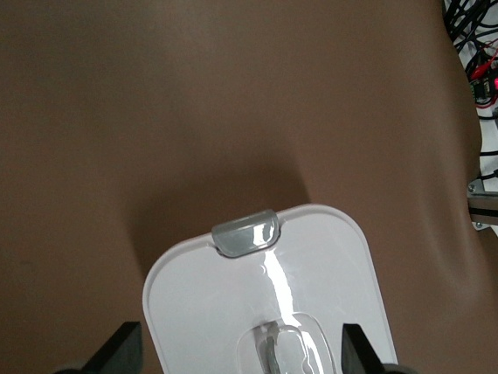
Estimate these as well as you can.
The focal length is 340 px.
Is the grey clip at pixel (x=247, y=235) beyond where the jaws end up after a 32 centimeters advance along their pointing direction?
No
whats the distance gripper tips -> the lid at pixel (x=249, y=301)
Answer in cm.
17.9
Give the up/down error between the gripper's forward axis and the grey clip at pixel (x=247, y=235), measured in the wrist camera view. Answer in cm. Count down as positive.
-2.6
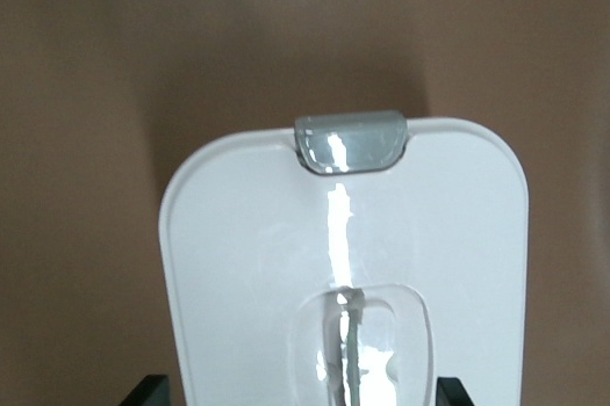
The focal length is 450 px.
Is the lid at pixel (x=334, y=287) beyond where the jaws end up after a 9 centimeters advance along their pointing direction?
Yes
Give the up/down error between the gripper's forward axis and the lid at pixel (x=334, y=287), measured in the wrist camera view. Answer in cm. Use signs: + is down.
-1.5
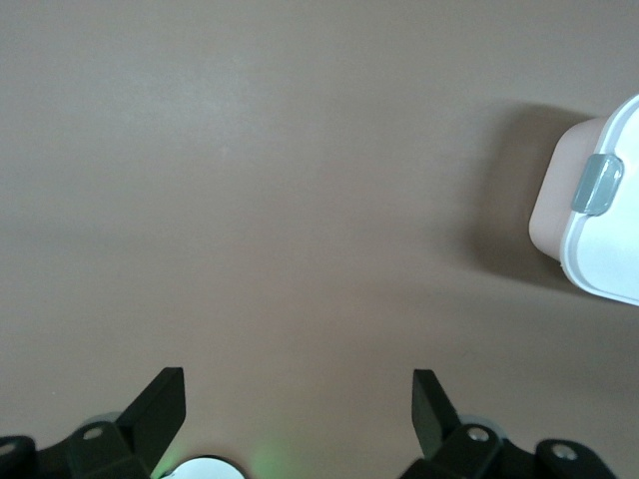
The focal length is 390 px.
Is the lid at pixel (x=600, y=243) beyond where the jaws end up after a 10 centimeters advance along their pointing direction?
Yes
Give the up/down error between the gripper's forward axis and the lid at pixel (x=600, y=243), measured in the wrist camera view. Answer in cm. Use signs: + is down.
-3.8
